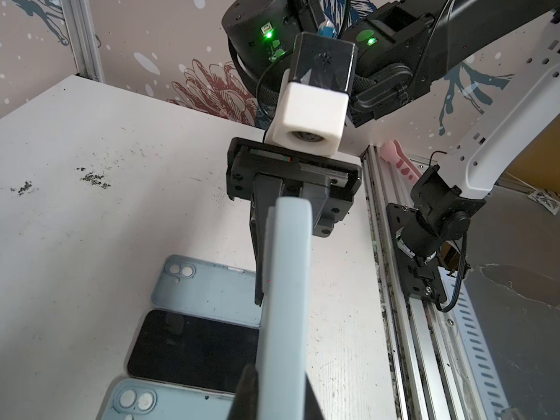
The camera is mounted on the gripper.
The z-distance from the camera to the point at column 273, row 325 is 6.9 cm.
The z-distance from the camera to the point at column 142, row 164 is 50.9 cm.
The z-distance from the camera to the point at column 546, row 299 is 51.5 cm.
